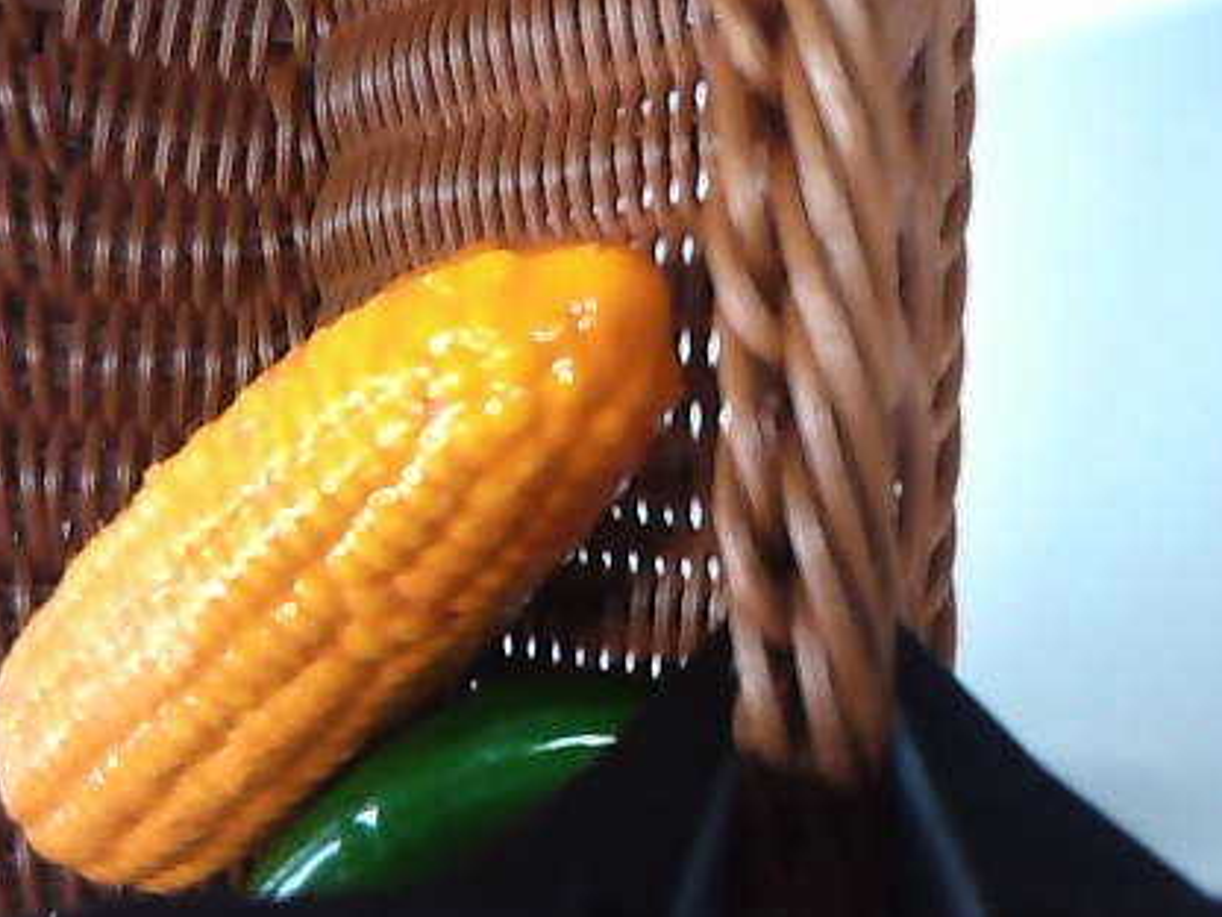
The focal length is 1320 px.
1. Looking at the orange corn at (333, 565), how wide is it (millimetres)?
44 millimetres
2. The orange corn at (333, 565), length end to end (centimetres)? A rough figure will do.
11 centimetres
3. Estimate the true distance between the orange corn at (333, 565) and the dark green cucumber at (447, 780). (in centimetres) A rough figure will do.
3 centimetres
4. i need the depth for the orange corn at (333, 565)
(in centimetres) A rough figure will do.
15 centimetres
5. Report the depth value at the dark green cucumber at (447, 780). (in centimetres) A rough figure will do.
16 centimetres
